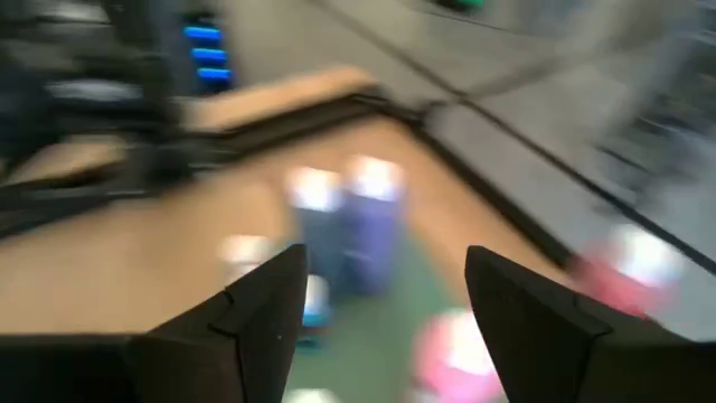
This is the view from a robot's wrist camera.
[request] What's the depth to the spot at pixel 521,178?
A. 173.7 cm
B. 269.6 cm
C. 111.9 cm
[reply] A.
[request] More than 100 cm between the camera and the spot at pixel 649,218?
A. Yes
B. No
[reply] A.
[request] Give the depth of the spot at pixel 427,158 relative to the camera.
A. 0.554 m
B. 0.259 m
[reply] A.
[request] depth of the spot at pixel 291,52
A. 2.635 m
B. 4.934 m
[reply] A.
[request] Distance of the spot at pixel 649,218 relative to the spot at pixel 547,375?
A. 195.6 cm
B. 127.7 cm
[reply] A.
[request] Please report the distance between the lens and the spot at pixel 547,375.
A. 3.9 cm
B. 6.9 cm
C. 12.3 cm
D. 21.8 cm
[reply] B.
